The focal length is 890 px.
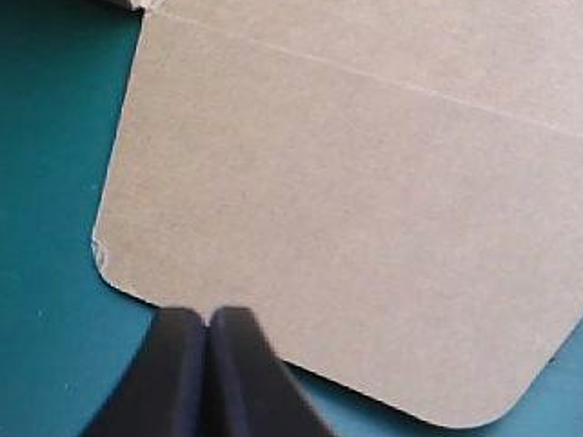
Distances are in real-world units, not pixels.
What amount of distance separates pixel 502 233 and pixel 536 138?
0.04m

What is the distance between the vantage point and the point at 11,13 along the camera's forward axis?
0.985ft

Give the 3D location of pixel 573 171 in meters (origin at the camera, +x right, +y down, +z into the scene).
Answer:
(0.085, -0.015, 0.286)

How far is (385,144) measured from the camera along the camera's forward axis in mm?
285

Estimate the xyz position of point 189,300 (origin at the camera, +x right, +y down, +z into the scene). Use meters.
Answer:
(-0.029, 0.023, 0.253)

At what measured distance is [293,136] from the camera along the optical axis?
11.17 inches

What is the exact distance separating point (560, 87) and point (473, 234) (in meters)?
0.07

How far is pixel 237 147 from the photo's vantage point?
280 millimetres

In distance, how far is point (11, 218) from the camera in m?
0.26

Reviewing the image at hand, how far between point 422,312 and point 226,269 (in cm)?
5.6

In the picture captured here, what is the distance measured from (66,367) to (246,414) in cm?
16.1

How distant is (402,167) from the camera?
11.07 inches

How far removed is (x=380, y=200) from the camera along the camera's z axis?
27.5 centimetres

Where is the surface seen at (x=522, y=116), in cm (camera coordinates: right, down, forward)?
(7.3, -3.3, 29.5)

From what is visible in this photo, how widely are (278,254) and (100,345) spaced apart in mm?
57

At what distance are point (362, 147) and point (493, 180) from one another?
4.0 centimetres

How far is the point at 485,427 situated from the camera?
245 millimetres

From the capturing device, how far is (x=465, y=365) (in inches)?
9.89
